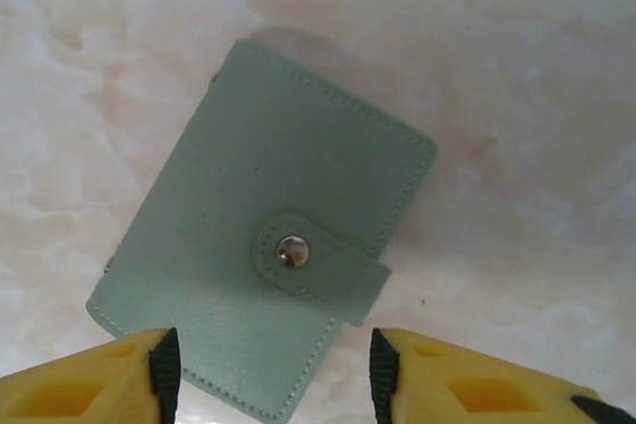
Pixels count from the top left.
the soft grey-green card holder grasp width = 82 mm
